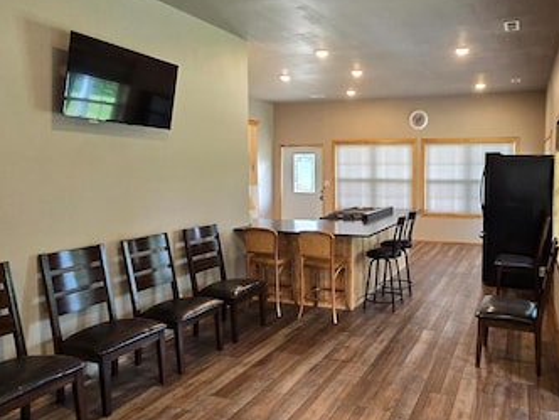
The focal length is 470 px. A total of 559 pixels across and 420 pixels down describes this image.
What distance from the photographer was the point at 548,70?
227 inches

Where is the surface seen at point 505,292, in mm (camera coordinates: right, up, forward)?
(2646, -975, 5164)

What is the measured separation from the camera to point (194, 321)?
11.9ft

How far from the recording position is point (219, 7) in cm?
402

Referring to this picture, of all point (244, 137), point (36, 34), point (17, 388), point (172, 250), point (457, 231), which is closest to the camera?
point (17, 388)

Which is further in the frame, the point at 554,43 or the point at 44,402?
the point at 554,43

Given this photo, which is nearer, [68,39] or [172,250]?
[68,39]

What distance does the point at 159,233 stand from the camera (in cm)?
413

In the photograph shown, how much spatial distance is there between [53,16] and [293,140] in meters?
6.98

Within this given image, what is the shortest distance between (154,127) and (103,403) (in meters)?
2.02

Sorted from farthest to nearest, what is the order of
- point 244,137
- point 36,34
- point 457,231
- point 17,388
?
point 457,231
point 244,137
point 36,34
point 17,388

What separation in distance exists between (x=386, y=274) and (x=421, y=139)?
387 centimetres

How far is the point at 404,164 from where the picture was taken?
353 inches

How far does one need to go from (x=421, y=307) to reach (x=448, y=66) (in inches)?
124

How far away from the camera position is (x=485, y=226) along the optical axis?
204 inches

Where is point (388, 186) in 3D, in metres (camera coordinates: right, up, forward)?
(2.18, 0.47, 9.17)

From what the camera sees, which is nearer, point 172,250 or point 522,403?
point 522,403

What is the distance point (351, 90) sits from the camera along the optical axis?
26.5 feet

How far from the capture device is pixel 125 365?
3786mm

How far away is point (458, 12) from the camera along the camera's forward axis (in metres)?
3.75

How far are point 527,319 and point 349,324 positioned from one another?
1771 mm

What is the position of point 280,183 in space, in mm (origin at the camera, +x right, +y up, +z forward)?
(81, 580, 10324)

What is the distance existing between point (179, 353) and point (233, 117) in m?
2.42
